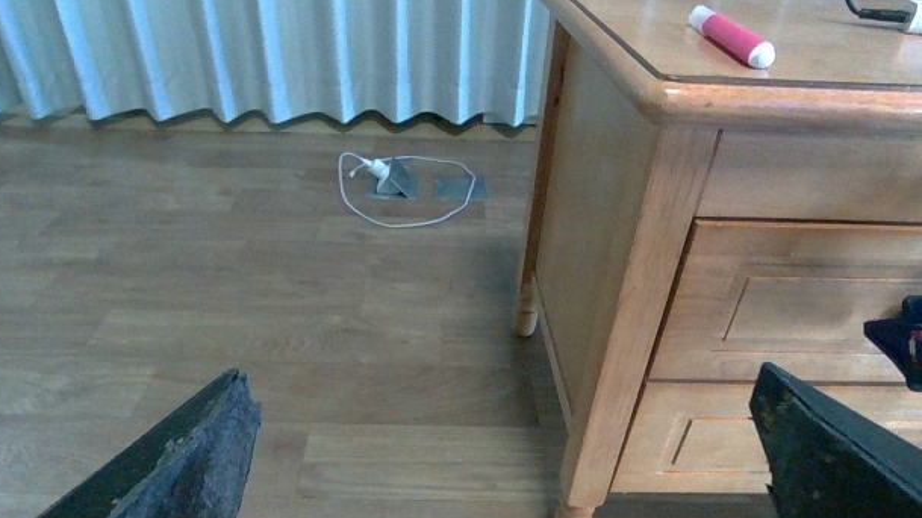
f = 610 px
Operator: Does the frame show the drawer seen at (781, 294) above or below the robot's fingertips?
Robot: In the frame, the drawer seen at (781, 294) is above the robot's fingertips.
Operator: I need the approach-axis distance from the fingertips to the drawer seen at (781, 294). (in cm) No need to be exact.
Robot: It's 29 centimeters.
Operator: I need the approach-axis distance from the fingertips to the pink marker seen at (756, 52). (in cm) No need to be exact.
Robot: It's 30 centimeters.
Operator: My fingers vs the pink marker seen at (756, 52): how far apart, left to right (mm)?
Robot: Estimate: 182 millimeters right.
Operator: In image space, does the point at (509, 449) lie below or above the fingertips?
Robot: The point at (509, 449) appears below the fingertips in the photo.
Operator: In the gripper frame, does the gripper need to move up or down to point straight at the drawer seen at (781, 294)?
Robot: Move down.
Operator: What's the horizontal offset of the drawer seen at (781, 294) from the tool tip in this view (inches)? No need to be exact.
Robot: Probably 10 inches right.
